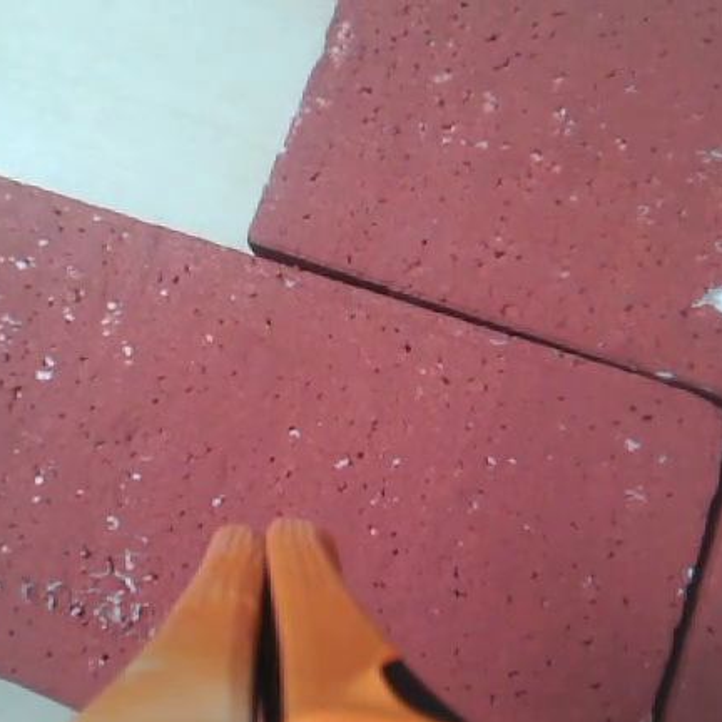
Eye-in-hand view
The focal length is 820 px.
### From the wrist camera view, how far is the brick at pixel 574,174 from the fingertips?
13.6 cm

